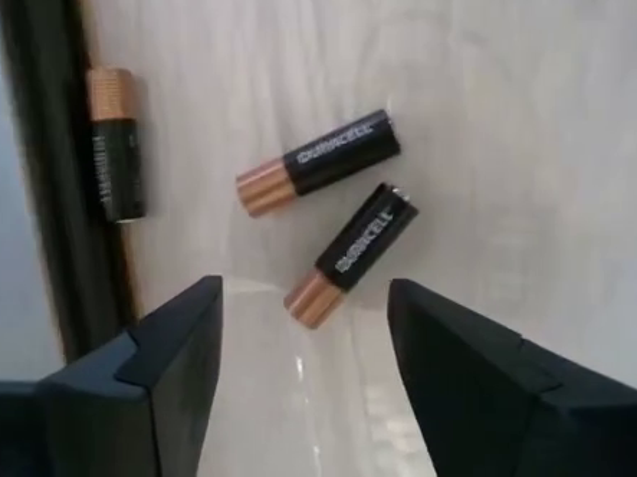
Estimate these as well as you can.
the black frame rail at pixel (x=53, y=176) left or right of hand = left
tool-frame up/down offset to the black frame rail at pixel (x=53, y=176) = up 0.019 m
fingers to the black frame rail at pixel (x=53, y=176) forward along the gripper's pointing direction = 0.048 m
